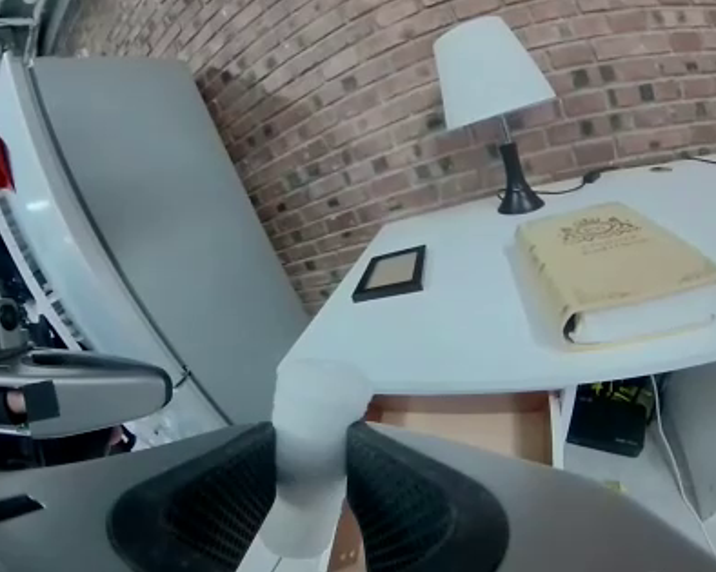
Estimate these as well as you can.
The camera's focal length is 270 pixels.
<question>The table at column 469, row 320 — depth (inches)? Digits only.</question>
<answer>12.0</answer>
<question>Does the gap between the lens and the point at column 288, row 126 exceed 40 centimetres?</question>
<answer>yes</answer>
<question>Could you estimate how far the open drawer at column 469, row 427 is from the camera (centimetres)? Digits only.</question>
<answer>41.9</answer>
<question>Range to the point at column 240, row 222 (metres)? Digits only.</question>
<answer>0.787</answer>
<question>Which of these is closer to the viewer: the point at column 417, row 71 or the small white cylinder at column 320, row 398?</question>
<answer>small white cylinder at column 320, row 398</answer>
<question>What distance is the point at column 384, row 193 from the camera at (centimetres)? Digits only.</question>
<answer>77.6</answer>
